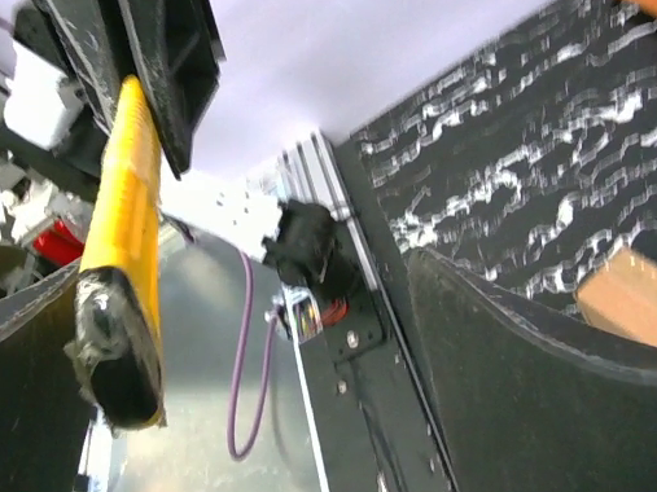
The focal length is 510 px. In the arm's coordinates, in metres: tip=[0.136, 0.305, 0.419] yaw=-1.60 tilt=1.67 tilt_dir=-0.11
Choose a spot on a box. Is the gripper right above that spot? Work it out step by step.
Box: at (631, 299)
Going straight down, the gripper lands: below the picture
Error right in the picture ≈ 0.104 m
Error up in the picture ≈ 0.117 m
Picture right, in the arm's axes = (cos(yaw), sin(yaw)) = (cos(-1.60), sin(-1.60)) = (-0.029, -1.000)
Picture up, in the arm's axes = (-sin(yaw), cos(yaw)) = (1.000, -0.029)
Move = error right * picture right + error up * picture up = 0.104 * (-0.029, -1.000) + 0.117 * (1.000, -0.029) = (0.114, -0.107) m
Goal = tip + move = (0.136, 0.305) + (0.114, -0.107) = (0.250, 0.198) m
Length of the move = sqrt(0.114^2 + (-0.107)^2) = 0.156 m
Lined up (within 0.02 m)? 0.156 >= 0.02, so no
